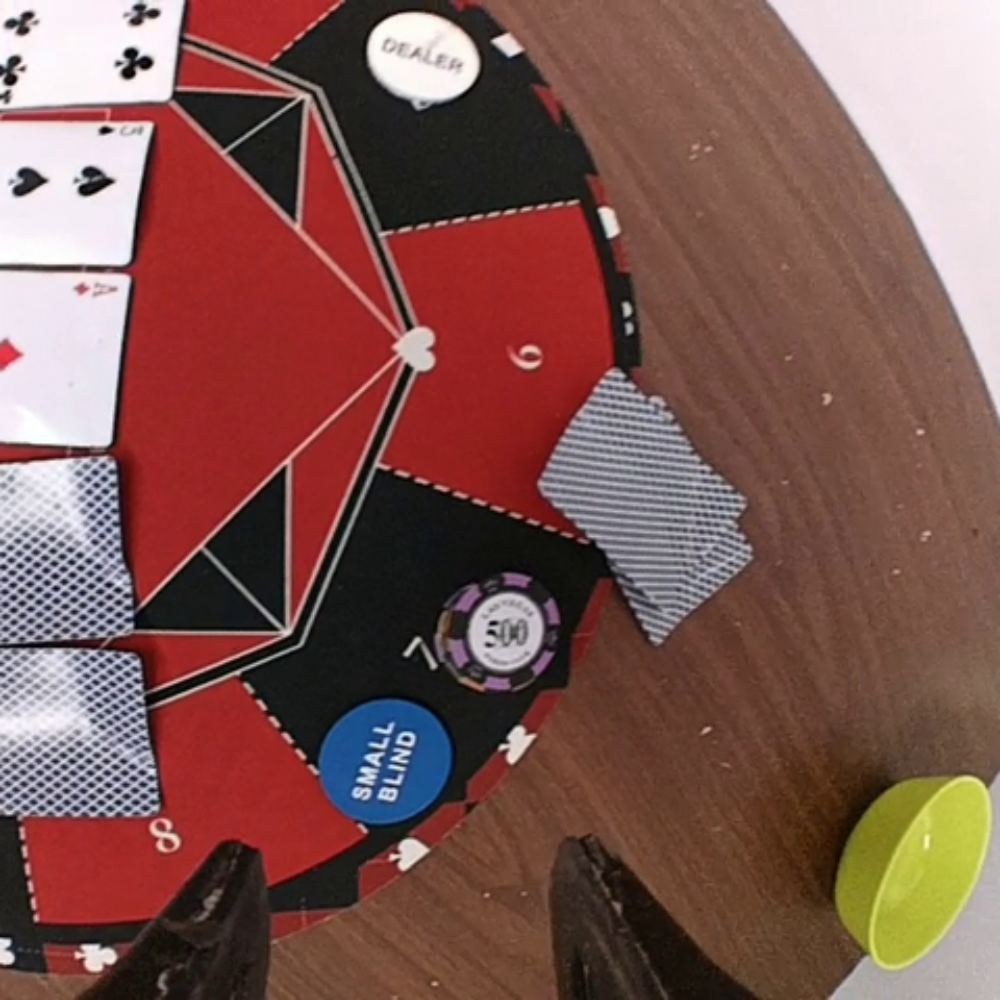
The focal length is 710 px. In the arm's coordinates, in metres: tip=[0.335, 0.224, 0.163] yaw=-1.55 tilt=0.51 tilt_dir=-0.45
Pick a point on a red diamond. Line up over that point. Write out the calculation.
Red diamond: at (3, 355)
Spot straight below the gripper: (299, 671)
Offset right in the picture ≈ -0.105 m
Offset up in the picture ≈ 0.111 m
Picture right, in the arm's axes = (cos(yaw), sin(yaw)) = (cos(-1.55), sin(-1.55)) = (0.021, -1.000)
Picture up, in the arm's axes = (-sin(yaw), cos(yaw)) = (1.000, 0.021)
Move = offset right × picture right + offset up × picture up = -0.105 × (0.021, -1.000) + 0.111 × (1.000, 0.021) = (0.109, 0.107) m
Target = tip + move = (0.335, 0.224) + (0.109, 0.107) = (0.444, 0.331) m
Distance to move = √(0.109² + 0.107²) = 0.153 m
Lined up already (within 0.02 m)? 0.153 ≥ 0.02, so no
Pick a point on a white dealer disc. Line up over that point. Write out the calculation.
White dealer disc: at (423, 57)
Spot straight below the gripper: (299, 671)
Offset right in the picture ≈ 0.050 m
Offset up in the picture ≈ 0.244 m
Picture right, in the arm's axes = (cos(yaw), sin(yaw)) = (cos(-1.55), sin(-1.55)) = (0.021, -1.000)
Picture up, in the arm's axes = (-sin(yaw), cos(yaw)) = (1.000, 0.021)
Move = offset right × picture right + offset up × picture up = 0.050 × (0.021, -1.000) + 0.244 × (1.000, 0.021) = (0.245, -0.045) m
Target = tip + move = (0.335, 0.224) + (0.245, -0.045) = (0.580, 0.179) m
Distance to move = √(0.245² + (-0.045)²) = 0.249 m
Lined up already (within 0.02 m)? 0.249 ≥ 0.02, so no
